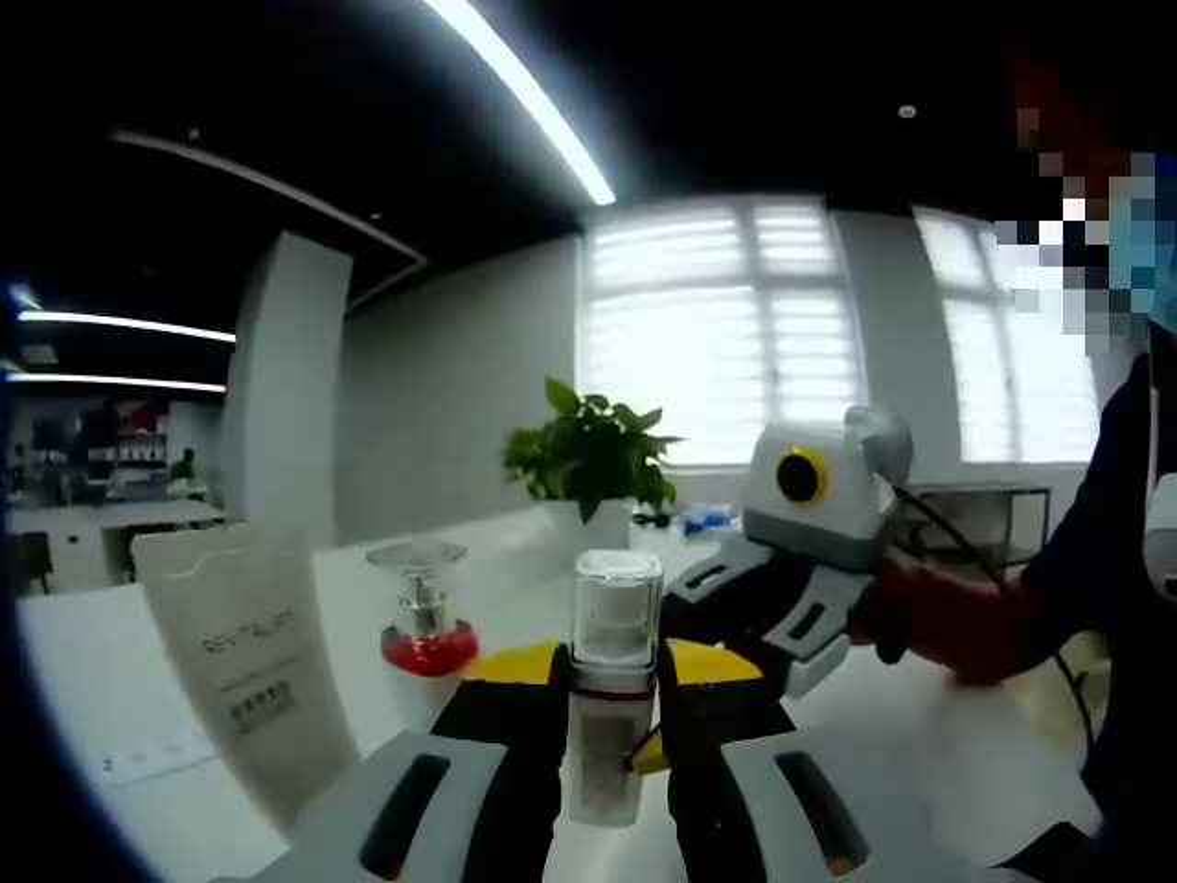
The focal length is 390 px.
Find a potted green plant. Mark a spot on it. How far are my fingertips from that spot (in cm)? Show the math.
Where the fingertips would meet: at (598, 615), depth ≈ 12.4 cm
Potted green plant: at (594, 460), depth ≈ 74.9 cm
Forward = object depth − fingertip depth = 74.9 − 12.4 = 62.5 cm
Right of the fingertips ≈ -2.0 cm
Down from the fingertips ≈ -5.9 cm
Distance = √(forward² + right² + down²) = √(62.5² + (-2.0)² + (-5.9)²) = 62.8 cm
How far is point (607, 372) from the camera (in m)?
2.399
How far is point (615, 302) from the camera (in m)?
2.383
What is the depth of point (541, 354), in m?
2.501
